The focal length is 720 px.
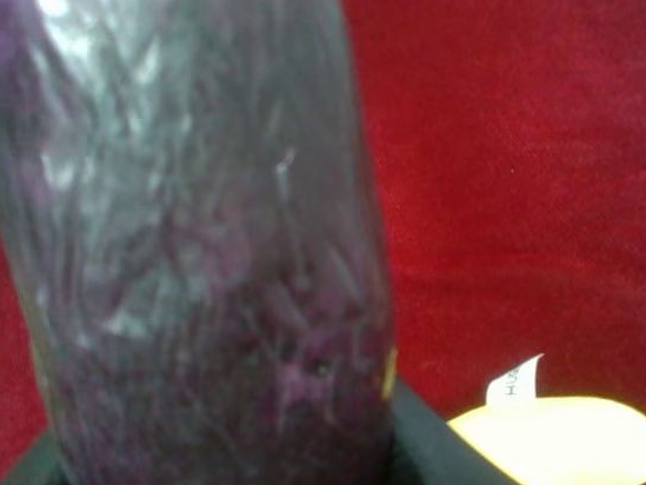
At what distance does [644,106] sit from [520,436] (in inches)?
7.89

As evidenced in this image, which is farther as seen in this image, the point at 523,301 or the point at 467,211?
the point at 467,211

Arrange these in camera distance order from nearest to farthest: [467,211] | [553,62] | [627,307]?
[627,307]
[467,211]
[553,62]

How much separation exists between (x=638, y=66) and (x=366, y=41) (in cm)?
15.7

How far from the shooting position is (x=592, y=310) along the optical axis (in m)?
0.335

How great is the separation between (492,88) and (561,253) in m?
0.112

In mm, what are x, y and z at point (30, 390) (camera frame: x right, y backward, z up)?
(-154, -379, -78)

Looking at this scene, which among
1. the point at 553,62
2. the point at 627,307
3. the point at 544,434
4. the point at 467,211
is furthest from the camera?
the point at 553,62

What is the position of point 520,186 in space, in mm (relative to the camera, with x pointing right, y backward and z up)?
(103, -377, 29)

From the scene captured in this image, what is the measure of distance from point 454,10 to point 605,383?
0.816ft

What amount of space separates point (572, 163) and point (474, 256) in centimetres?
7.3

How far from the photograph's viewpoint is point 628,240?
35.0cm

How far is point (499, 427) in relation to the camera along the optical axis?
0.286m

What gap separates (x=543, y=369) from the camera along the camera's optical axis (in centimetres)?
32.5

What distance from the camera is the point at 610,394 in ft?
1.028

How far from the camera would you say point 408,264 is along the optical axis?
368mm

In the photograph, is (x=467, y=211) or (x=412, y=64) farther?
(x=412, y=64)

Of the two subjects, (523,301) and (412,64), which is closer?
(523,301)

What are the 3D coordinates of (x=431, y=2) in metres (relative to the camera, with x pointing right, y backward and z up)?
(0.068, -0.460, 0.149)

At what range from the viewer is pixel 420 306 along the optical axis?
35.4 cm

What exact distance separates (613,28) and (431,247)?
171 mm

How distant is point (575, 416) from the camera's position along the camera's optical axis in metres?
0.283

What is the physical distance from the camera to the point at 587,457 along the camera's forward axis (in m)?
0.282
